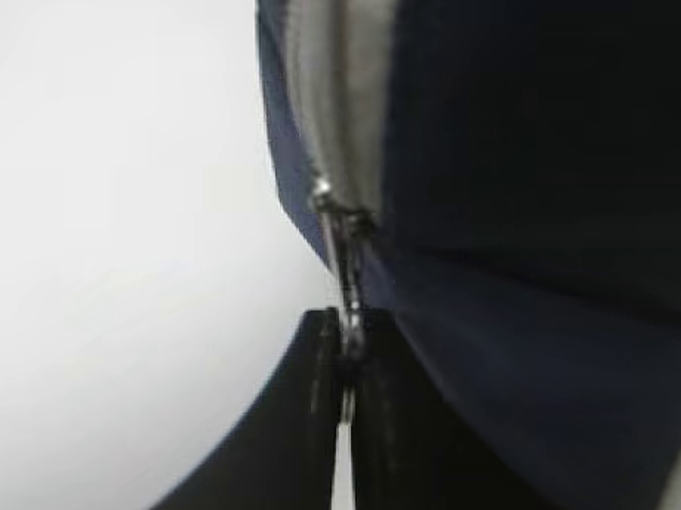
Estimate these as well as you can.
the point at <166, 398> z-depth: 201 mm
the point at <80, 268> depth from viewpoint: 229 mm
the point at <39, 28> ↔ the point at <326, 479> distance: 279 mm
